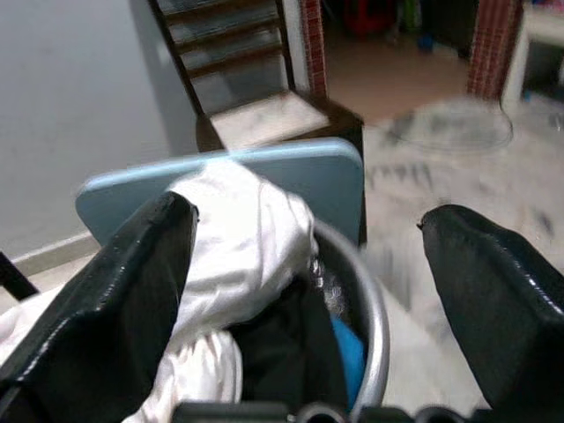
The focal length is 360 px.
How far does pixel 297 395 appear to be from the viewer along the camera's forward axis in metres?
0.243

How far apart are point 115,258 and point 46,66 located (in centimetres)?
120.1

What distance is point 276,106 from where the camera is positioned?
106.4cm

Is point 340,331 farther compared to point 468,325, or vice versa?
point 340,331

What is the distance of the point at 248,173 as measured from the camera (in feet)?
1.306

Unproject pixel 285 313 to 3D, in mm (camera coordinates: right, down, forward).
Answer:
(2, 93, 312)

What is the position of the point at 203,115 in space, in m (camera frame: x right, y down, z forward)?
(-0.256, -0.293, 1.113)

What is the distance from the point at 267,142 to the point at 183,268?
81.9 cm

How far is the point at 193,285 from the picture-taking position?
0.306 meters

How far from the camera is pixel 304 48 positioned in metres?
1.215

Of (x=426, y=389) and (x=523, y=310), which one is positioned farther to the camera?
(x=426, y=389)

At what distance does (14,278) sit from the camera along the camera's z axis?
686mm

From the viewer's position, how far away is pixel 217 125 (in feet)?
3.394

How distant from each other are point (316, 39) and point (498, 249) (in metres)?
1.282

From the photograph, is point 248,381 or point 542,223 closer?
point 248,381

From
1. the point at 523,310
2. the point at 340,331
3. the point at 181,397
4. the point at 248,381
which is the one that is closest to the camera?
the point at 523,310

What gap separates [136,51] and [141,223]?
1.158 meters

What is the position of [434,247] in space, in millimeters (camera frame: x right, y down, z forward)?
(42, 11, 97)

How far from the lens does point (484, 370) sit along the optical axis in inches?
2.97

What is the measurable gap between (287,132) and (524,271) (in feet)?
2.863

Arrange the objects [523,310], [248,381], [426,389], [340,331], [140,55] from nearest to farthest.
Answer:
[523,310] < [248,381] < [340,331] < [426,389] < [140,55]

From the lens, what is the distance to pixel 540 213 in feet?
3.610

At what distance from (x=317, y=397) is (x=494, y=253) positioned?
0.211m
